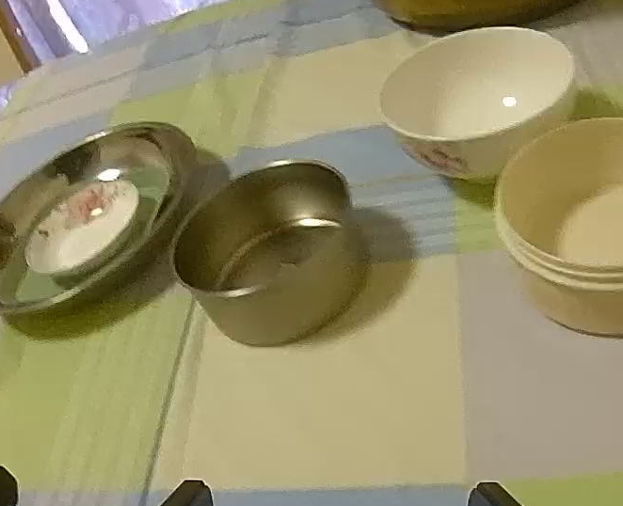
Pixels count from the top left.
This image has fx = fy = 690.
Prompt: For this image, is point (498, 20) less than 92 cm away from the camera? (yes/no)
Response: Yes

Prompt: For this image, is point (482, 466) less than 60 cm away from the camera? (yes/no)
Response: Yes

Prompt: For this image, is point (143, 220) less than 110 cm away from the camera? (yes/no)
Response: Yes

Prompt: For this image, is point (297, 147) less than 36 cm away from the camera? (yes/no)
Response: No

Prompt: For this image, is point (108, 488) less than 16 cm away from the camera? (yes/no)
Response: No

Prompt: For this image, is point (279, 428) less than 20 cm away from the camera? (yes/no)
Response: No

